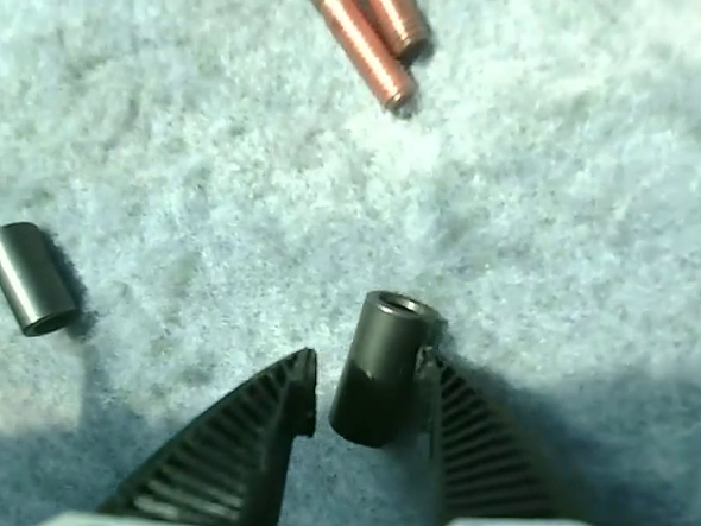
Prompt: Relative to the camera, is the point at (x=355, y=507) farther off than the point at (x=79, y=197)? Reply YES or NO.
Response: NO

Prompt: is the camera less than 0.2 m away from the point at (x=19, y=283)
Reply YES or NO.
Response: YES

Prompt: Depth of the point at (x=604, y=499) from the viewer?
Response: about 0.119 m

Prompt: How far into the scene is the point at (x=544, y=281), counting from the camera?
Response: about 0.119 m

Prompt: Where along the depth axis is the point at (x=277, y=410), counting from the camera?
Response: about 0.103 m

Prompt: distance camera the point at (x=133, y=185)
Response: about 0.164 m

